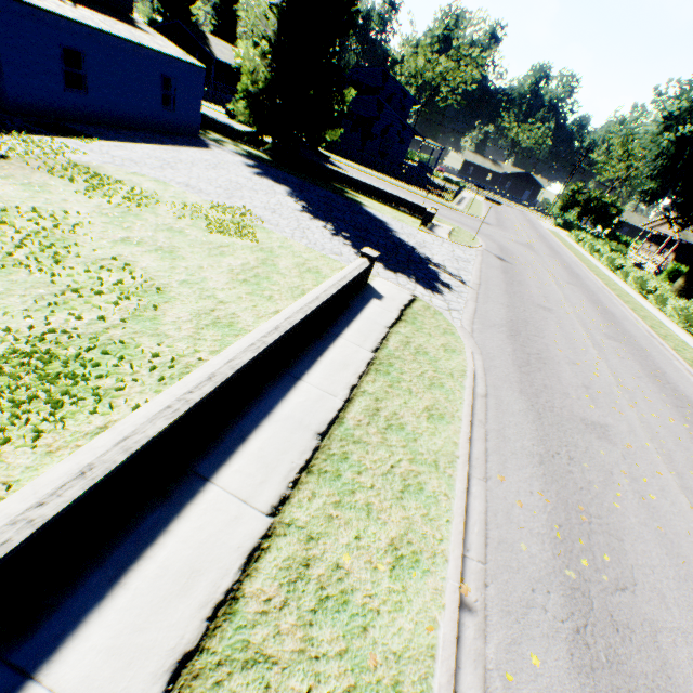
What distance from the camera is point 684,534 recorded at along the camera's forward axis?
5766mm

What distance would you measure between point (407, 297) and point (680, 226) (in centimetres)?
3676

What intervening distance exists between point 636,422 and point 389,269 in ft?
26.5

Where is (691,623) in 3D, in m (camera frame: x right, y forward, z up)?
(4.41, 4.43, -3.53)

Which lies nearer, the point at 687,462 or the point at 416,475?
the point at 416,475

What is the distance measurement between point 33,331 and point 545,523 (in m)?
7.78

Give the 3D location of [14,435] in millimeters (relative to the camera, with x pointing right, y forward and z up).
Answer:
(-3508, 3662, -944)

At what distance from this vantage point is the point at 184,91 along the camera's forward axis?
19.2 metres

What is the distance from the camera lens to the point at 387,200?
2250 centimetres

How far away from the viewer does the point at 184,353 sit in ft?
18.0

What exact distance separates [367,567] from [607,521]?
432 cm

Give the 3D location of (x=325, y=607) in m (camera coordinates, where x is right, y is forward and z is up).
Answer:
(-0.20, 3.20, -2.42)

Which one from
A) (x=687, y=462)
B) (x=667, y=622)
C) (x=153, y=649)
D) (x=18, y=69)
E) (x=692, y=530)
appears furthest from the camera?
(x=18, y=69)

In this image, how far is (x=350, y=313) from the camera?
26.9 feet

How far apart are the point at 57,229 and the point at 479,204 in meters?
47.3

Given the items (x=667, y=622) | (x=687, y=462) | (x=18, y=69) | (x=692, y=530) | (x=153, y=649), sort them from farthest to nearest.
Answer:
(x=18, y=69)
(x=687, y=462)
(x=692, y=530)
(x=667, y=622)
(x=153, y=649)

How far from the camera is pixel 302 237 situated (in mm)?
11898

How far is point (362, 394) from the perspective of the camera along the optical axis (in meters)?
5.88

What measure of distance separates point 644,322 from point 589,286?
481 centimetres

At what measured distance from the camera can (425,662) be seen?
3109 mm

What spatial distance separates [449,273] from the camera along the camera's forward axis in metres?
13.9

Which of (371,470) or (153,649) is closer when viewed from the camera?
(153,649)

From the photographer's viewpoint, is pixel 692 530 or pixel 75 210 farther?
pixel 75 210
